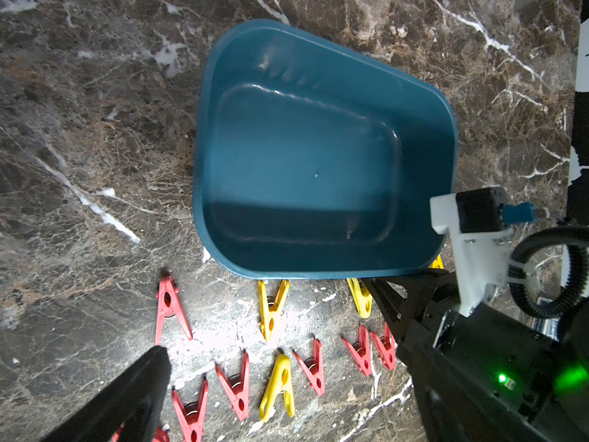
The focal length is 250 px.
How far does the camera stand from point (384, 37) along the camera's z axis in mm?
284

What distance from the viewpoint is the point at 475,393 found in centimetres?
7.0

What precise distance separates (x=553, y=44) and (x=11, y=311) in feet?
2.576

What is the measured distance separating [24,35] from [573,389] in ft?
1.243

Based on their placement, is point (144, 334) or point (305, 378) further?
point (305, 378)

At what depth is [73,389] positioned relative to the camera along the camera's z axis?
18.7 centimetres

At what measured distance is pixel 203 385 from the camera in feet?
0.740

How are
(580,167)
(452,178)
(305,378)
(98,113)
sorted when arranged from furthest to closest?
(580,167)
(305,378)
(452,178)
(98,113)

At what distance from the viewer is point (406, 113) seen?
0.262 metres

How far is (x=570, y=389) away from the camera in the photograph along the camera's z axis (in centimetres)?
13.4

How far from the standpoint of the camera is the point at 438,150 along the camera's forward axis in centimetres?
26.2

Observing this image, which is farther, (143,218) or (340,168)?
(340,168)

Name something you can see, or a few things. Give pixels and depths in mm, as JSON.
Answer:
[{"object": "empty storage box", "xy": [302, 153], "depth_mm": 248}, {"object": "yellow clothespin", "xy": [360, 302], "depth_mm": 288}]

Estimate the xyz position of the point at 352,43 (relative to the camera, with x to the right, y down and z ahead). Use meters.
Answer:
(0.063, -0.180, 0.266)

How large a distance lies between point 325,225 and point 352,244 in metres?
0.041

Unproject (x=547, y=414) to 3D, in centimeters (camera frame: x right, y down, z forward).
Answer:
(15.5, 11.1, 16.0)

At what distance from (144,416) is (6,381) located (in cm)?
18.2

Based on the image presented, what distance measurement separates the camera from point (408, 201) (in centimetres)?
29.6
